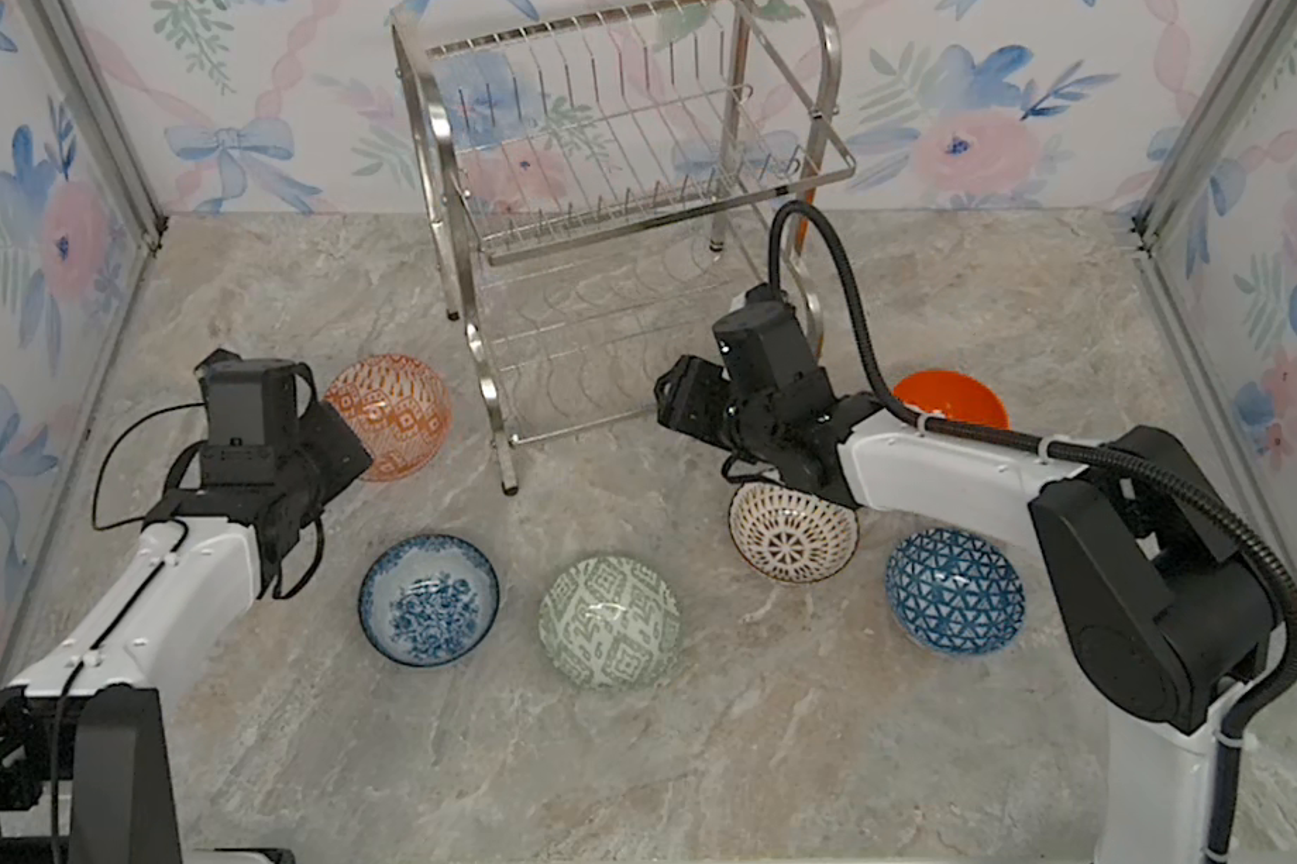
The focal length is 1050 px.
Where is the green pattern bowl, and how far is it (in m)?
(621, 637), 0.905 m
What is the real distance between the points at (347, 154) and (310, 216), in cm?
9.8
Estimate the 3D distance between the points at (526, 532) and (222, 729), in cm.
30.3
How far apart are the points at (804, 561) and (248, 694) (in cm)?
49.2
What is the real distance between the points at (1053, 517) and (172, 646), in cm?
44.3
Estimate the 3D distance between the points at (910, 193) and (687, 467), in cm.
45.4
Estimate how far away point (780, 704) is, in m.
0.883
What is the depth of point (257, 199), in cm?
124.1
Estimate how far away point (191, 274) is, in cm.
118.8
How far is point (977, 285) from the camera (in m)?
1.172
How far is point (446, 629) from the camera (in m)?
0.911
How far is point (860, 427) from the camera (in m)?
0.718
